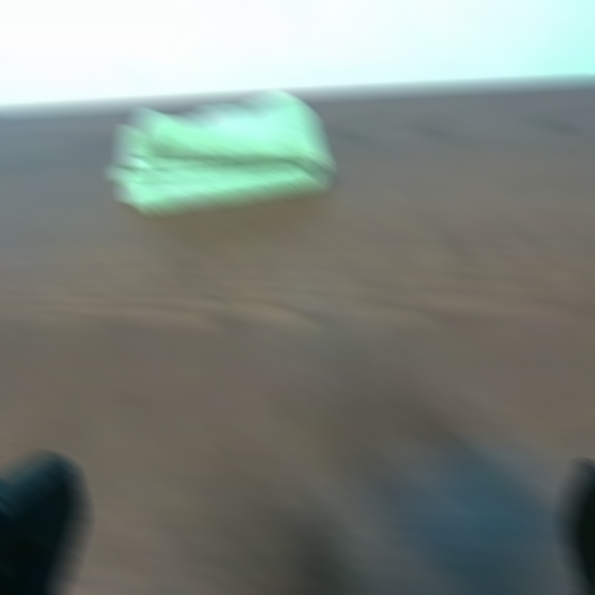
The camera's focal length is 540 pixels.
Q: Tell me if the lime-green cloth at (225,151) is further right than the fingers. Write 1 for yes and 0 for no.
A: 0
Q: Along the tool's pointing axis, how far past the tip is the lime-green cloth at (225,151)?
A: 35.5 cm
